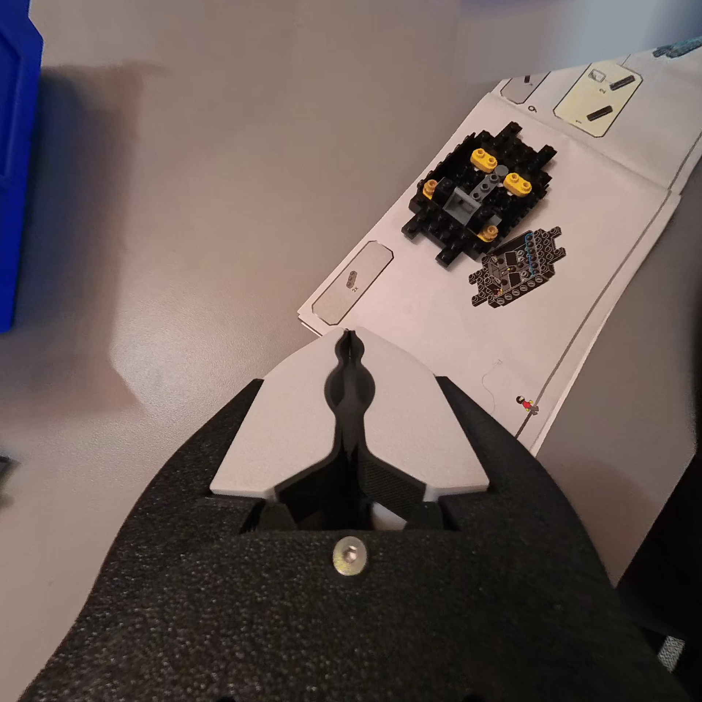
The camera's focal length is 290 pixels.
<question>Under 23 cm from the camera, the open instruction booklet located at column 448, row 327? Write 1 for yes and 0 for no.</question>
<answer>1</answer>
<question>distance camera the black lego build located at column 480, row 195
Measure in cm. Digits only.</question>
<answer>16.5</answer>
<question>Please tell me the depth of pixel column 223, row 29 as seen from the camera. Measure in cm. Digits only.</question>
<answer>20.4</answer>
